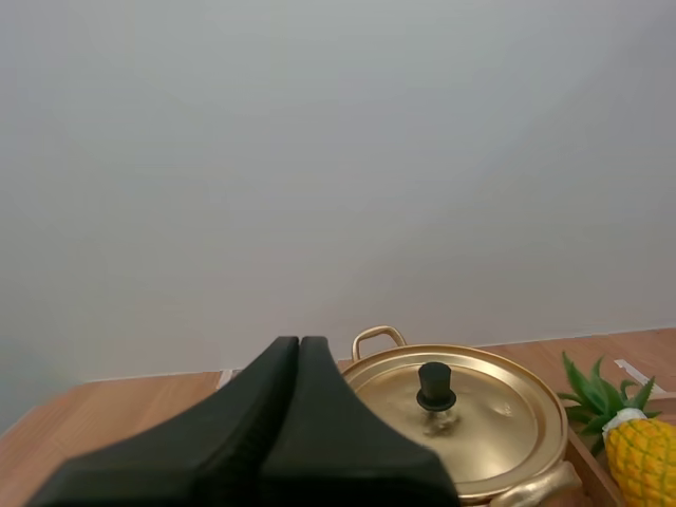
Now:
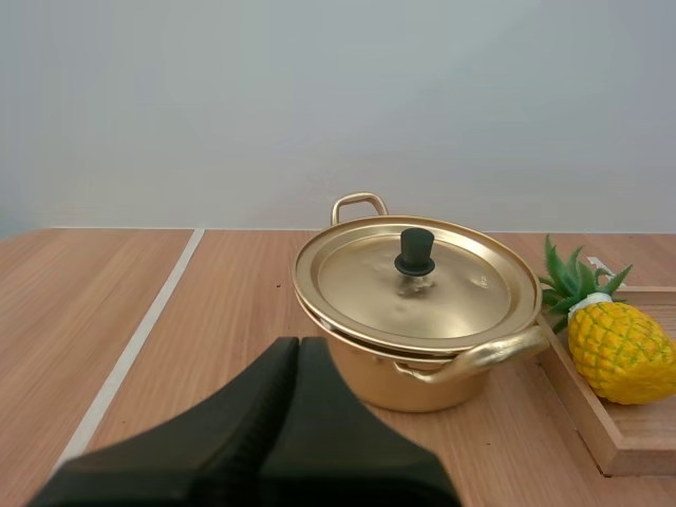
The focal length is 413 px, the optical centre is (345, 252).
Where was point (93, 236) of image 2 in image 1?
[128, 386]
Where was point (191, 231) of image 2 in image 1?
[219, 373]
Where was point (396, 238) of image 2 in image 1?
[417, 369]
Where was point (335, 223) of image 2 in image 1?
[356, 359]
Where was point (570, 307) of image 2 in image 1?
[603, 426]
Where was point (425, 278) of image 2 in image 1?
[448, 412]
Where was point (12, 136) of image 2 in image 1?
[62, 302]
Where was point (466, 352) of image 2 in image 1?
[499, 496]
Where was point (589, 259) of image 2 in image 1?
[618, 362]
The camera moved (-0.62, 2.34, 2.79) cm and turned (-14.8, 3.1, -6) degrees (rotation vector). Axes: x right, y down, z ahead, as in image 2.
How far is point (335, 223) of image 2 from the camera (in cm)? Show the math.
Match in image 1: (356, 359)
Lens distortion: small
Without the rotation = (356, 359) rotated by (14.8, -3.1, 6) degrees = (328, 250)
Disparity in y = 250 − 223 = 27 px
Pixels from centre = 250 − 252 = -2 px
Depth = (focal length × move down − pixels from centre × move ahead) ÷ disparity = (413 × 2.34 − (-2) × 2.79) ÷ 27 = (966.42 − (-5.58)) ÷ 27 = 972 ÷ 27 = 36.0 cm
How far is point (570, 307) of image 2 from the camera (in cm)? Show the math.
Match in image 1: (603, 426)
Lens distortion: small
Without the rotation = (603, 426) rotated by (14.8, -3.1, 6) degrees = (543, 329)
Disparity in x = 543 − 570 = -27 px
Pixels from centre = 543 − 345 = 198 px
Depth = (focal length × move right − pixels from centre × move ahead) ÷ disparity = (413 × (-0.62) − 198 × 2.79) ÷ (-27) = (-256.06 − 552.42) ÷ (-27) = -808.48 ÷ (-27) = 29.9 cm
